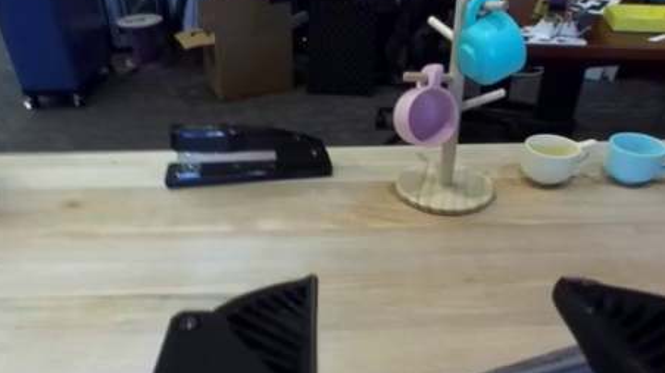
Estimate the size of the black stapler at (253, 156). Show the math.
True size ≈ 16.5 cm
Edges: (178, 156), (328, 156)
Apparent size = 328 - 178 = 150 px
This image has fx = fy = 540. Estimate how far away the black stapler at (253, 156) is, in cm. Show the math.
Depth = focal length × true size / apparent size = 540 × 16.5 / 150 = 59.4 cm
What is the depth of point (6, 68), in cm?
369.7
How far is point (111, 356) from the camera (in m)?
0.390
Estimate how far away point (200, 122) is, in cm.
288.4
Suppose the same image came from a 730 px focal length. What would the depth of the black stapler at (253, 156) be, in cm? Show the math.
Depth = focal length × true size / apparent size = 730 × 16.5 / 150 = 80.3 cm
